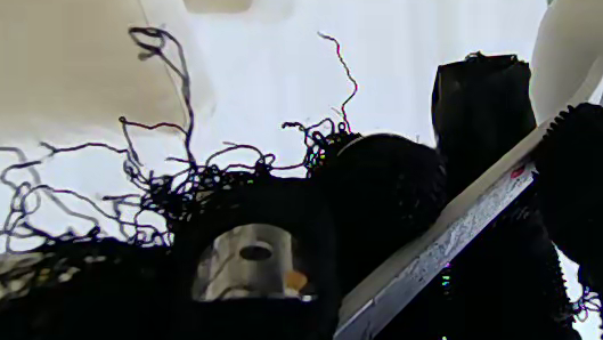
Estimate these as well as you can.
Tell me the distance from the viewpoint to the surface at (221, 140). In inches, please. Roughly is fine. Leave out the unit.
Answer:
20
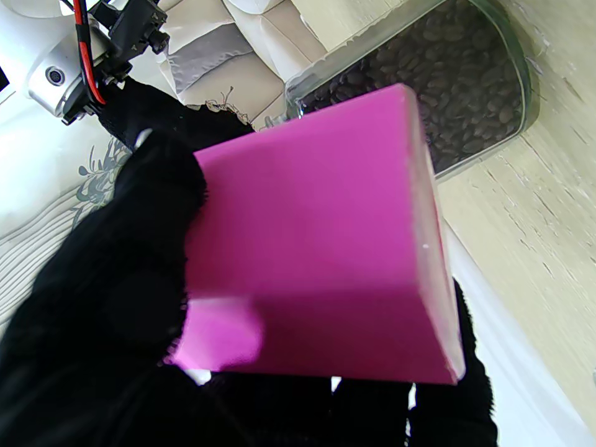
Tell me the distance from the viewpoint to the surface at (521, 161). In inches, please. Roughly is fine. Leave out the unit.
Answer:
10
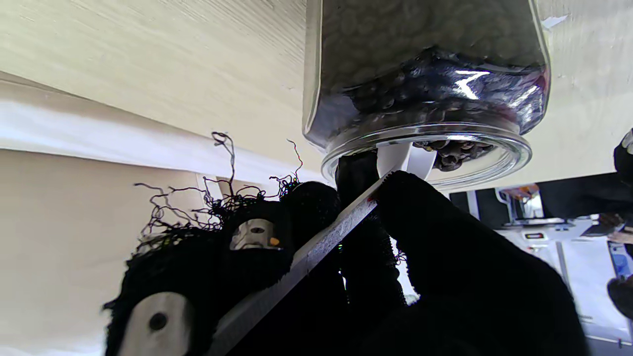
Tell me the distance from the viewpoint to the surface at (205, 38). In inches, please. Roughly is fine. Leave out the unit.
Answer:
9
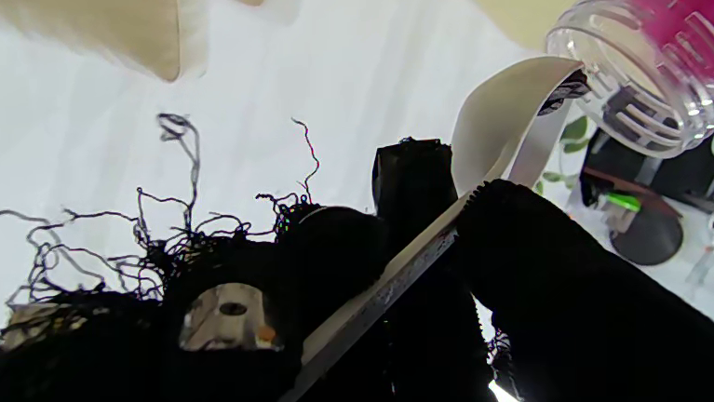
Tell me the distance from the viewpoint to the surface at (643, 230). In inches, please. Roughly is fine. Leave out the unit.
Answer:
110
